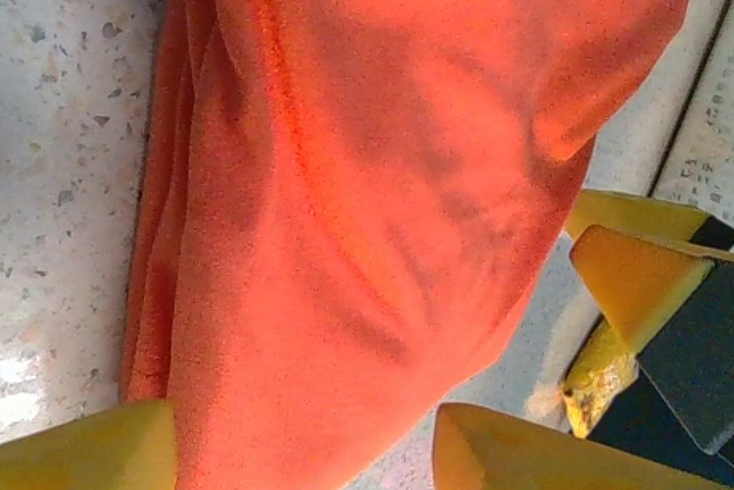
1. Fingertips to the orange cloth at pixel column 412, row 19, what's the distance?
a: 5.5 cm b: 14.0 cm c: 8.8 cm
c
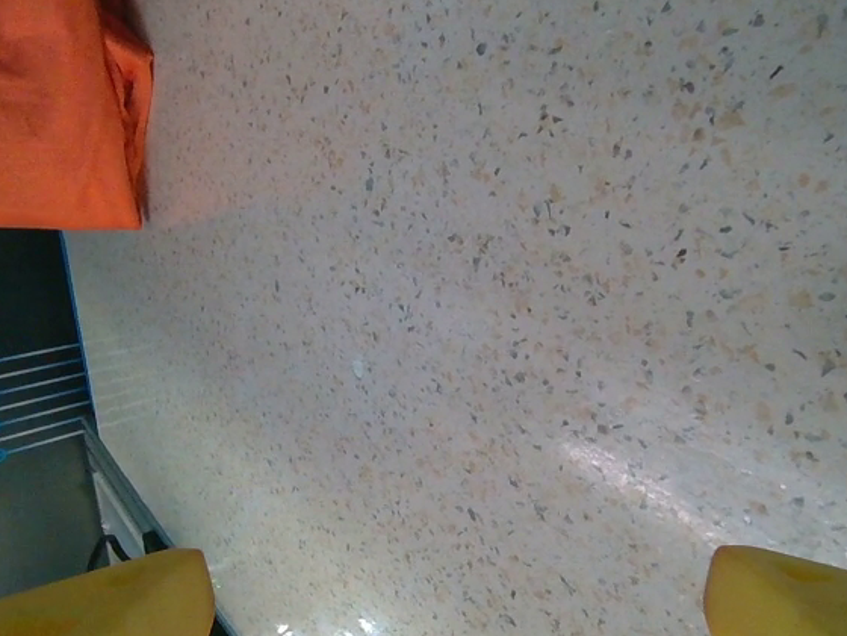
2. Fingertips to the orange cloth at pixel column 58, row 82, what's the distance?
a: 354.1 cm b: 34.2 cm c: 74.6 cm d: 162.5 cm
b
